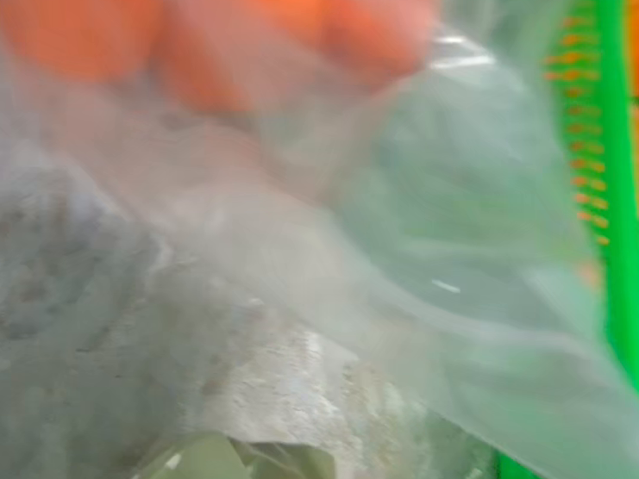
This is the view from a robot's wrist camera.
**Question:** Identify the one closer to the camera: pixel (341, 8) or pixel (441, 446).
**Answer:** Pixel (341, 8).

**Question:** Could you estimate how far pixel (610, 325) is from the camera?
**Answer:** Approx. 238 millimetres.

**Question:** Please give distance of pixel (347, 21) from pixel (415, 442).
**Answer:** Approx. 189 millimetres.

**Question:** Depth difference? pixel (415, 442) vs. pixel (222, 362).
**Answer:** Approx. 55 millimetres.

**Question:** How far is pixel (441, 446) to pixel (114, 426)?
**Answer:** Approx. 171 millimetres.

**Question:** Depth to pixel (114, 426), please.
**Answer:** Approx. 211 millimetres.

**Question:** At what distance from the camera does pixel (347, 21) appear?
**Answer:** Approx. 222 millimetres.

